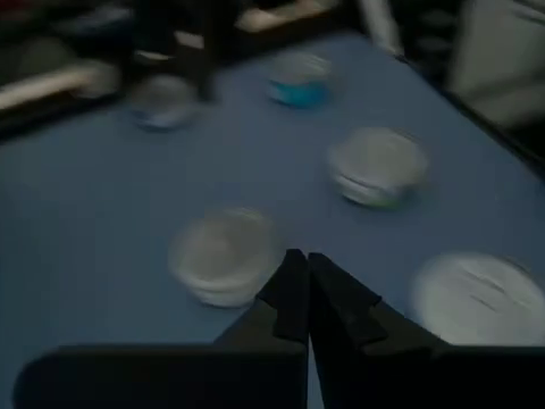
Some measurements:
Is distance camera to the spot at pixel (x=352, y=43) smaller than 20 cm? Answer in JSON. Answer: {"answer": false}
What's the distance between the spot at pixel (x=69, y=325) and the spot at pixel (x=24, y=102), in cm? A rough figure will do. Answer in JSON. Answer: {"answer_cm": 44}
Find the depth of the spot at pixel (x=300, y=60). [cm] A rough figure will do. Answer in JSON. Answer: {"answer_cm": 49}
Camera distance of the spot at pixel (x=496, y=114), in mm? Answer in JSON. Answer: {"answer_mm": 399}
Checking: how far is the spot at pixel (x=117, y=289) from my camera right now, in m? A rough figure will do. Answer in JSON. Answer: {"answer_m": 0.33}
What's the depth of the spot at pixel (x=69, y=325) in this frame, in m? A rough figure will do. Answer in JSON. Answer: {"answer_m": 0.32}
